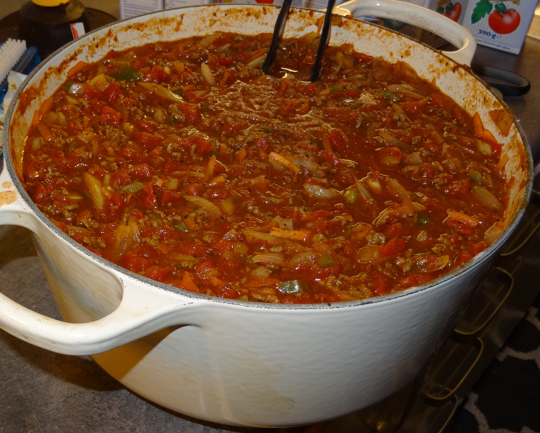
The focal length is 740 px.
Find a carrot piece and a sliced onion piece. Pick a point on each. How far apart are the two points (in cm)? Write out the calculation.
Carrot piece: pixel (291, 234), depth ≈ 42.1 cm
Sliced onion piece: pixel (160, 91), depth ≈ 52.2 cm
Gap in the image plane ≈ 13.2 cm
Depth gap = 52.2 - 42.1 = 10.1 cm
Straight-line distance = √(gap in the image plane² + depth gap²) = √(13.2² + 10.1²) = 16.6 cm
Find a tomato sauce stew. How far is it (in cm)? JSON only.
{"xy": [265, 168], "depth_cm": 47.0}
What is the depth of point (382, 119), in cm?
52.2
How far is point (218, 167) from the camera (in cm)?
46.5
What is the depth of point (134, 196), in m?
0.437
